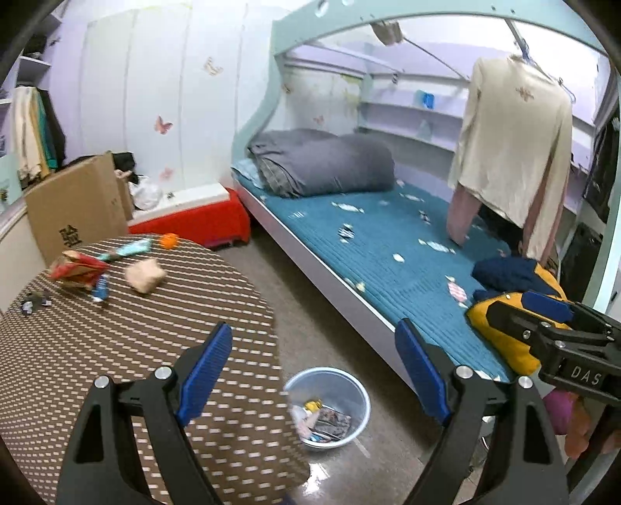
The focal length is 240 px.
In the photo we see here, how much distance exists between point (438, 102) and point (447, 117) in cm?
15.0

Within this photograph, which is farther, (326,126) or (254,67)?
(326,126)

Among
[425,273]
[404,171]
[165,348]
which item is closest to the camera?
[165,348]

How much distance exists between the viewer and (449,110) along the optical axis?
119.8 centimetres

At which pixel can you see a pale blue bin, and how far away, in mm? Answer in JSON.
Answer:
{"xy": [351, 392], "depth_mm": 633}

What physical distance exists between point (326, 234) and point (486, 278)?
25.69 inches

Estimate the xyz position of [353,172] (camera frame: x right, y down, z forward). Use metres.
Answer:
(0.238, -0.509, 1.320)

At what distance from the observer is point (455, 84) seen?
1.066m

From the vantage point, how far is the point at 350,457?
600 millimetres

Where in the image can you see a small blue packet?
[101,289]

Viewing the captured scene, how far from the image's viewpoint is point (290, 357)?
94.4 centimetres

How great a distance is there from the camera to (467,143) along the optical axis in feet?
2.099

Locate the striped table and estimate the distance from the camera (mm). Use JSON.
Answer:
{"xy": [155, 350], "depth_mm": 188}

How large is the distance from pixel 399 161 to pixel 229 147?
1.321 metres

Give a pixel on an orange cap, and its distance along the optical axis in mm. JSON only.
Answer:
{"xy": [169, 241], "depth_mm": 331}

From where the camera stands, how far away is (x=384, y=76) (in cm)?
152.5

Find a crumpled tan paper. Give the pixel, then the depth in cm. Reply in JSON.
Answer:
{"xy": [146, 275], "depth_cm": 24.9}

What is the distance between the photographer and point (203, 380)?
7.5 centimetres

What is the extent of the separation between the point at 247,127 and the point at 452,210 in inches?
55.49

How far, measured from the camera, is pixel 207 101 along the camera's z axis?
122.2 cm

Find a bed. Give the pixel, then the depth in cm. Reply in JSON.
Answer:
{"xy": [388, 249], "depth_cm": 89.2}

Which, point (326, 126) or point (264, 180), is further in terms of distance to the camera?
point (326, 126)

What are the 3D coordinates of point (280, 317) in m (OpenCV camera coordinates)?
(-0.155, 0.278, 1.124)
